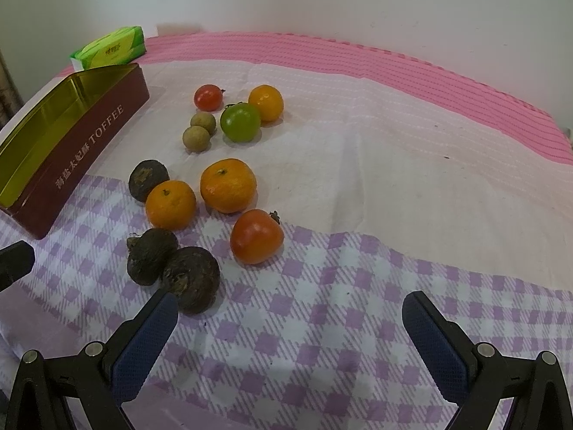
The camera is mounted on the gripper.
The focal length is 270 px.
- Need the farther of the red-orange persimmon at (257, 236) and the tablecloth at (396, 189) from the camera. Answer in a sentence.
- The tablecloth, it's more distant.
- How far should the jaws open to grab the red-orange persimmon at (257, 236)? No need to be exact. Tell me briefly.
- Around 3 cm across.
- Checking: how far is the green tissue pack at (111, 46) from my camera right now? No need to be exact. Tell me briefly.
- Around 33 cm.
